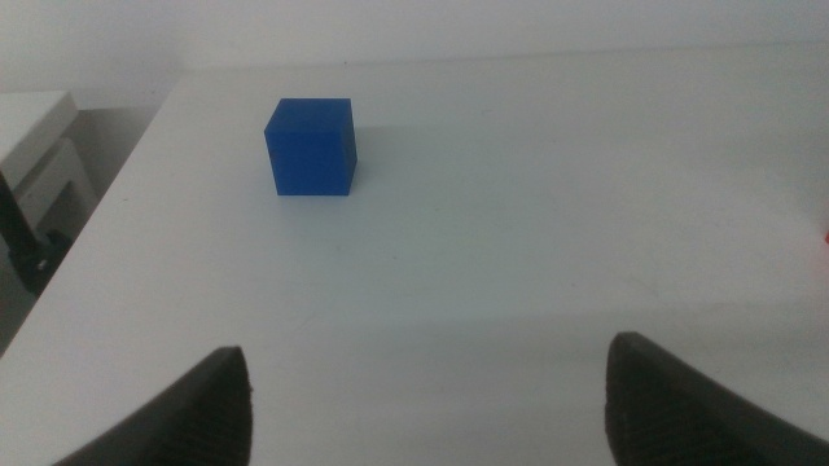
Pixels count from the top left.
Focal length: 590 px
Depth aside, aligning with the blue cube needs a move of 69 mm left and 1 mm up.
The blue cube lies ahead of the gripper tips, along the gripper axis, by 262 mm.
